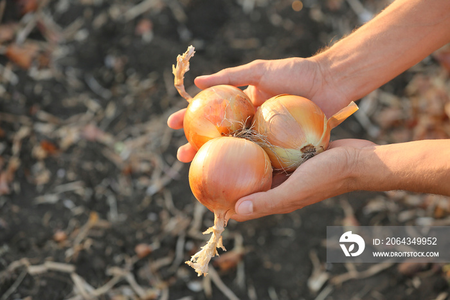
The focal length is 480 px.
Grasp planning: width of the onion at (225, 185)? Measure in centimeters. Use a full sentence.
The breadth of the onion at (225, 185) is about 7.2 cm.

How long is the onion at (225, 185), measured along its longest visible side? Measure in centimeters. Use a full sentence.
The object referred to as the onion at (225, 185) is roughly 13.0 cm long.

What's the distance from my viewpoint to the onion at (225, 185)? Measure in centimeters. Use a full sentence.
From the lens, the onion at (225, 185) is about 44.3 cm away.

